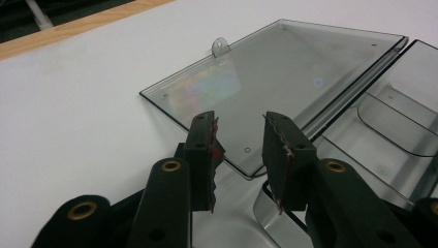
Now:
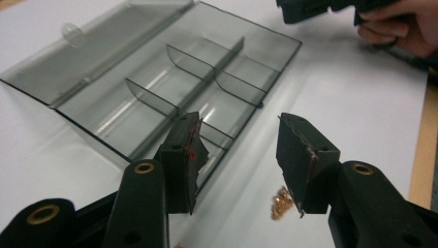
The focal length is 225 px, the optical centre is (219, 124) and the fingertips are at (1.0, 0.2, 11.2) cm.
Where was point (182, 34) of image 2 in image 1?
[380, 80]
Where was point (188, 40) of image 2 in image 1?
[379, 88]
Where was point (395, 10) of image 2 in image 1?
out of view
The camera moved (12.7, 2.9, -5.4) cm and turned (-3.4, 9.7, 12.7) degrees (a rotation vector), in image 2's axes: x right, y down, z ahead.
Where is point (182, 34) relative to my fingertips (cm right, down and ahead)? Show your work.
In image 1: (380, 80)
Lens distortion: small
Corrected for the turn = (380, 80) rotated by (3.4, -9.7, -12.7) degrees = (317, 43)
Disparity in x = 317 − 182 = 135 px
Pixels from centre = 317 − 219 = 98 px
Depth = (focal length × move right − pixels from centre × move ahead) ÷ disparity = (225 × 12.7 − 98 × (-5.4)) ÷ 135 = (2857.5 − (-529.2)) ÷ 135 = 3386.7 ÷ 135 = 25.1 cm
Right of the camera = (x − centre x) × depth ÷ focal length = (182 − 219) × 25.1 ÷ 225 = -4.1 cm
Down from the camera = (y − centre y) × depth ÷ focal length = (34 − 124) × 25.1 ÷ 225 = -10.0 cm
From the fingertips = (right, down, depth) − fingertips = (-4.1, -10.0, 25.1) − (1.0, 0.2, 11.2) = (-5.1, -10.2, 13.9) cm
Would the fingertips close on that exact spot? no
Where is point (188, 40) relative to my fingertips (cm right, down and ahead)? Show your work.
In image 1: (379, 88)
Lens distortion: small
Corrected for the turn = (379, 88) rotated by (3.4, -9.7, -12.7) degrees = (318, 50)
Disparity in x = 318 − 188 = 130 px
Pixels from centre = 318 − 219 = 99 px
Depth = (focal length × move right − pixels from centre × move ahead) ÷ disparity = (225 × 12.7 − 99 × (-5.4)) ÷ 130 = (2857.5 − (-534.6)) ÷ 130 = 3392.1 ÷ 130 = 26.1 cm
Right of the camera = (x − centre x) × depth ÷ focal length = (188 − 219) × 26.1 ÷ 225 = -3.6 cm
Down from the camera = (y − centre y) × depth ÷ focal length = (40 − 124) × 26.1 ÷ 225 = -9.7 cm
From the fingertips = (right, down, depth) − fingertips = (-3.6, -9.7, 26.1) − (1.0, 0.2, 11.2) = (-4.6, -9.9, 14.9) cm
Would the fingertips close on that exact spot? no
